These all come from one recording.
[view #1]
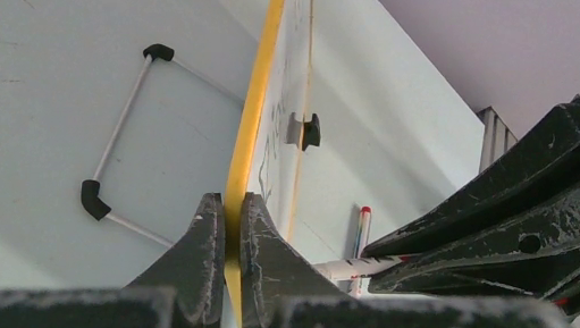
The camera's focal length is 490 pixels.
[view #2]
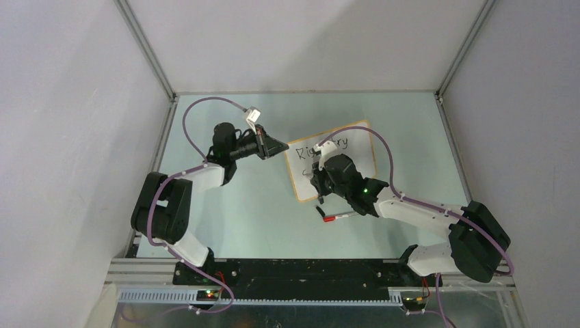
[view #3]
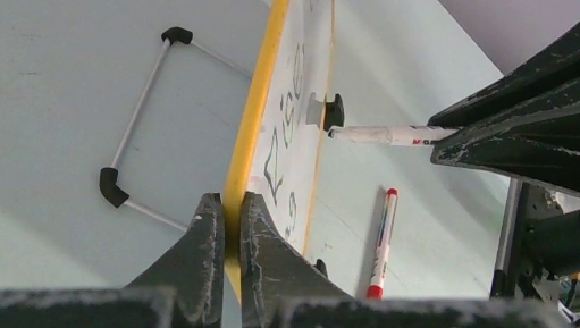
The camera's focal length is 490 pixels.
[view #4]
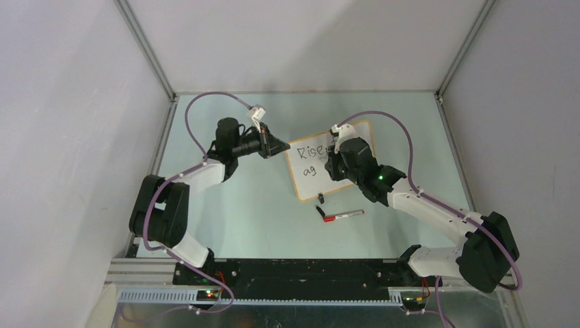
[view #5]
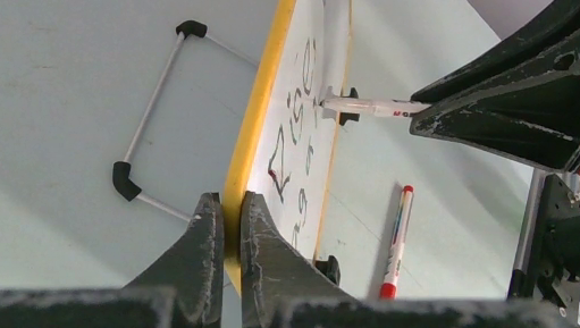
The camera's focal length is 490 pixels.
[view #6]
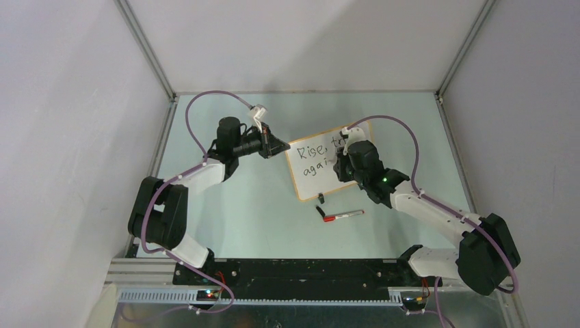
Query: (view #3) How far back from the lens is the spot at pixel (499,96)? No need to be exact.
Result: About 24cm
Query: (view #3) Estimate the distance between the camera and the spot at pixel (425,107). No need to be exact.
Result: About 57cm
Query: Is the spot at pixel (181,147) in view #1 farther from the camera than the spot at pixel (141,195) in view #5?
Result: Yes
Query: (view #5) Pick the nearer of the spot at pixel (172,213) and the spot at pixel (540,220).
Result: The spot at pixel (172,213)
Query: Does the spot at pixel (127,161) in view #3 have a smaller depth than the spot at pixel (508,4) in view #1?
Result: Yes
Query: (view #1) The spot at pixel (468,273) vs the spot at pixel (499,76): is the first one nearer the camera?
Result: Yes
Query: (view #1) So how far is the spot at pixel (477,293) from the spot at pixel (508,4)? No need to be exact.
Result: About 58cm
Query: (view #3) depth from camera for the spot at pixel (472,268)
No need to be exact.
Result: About 51cm
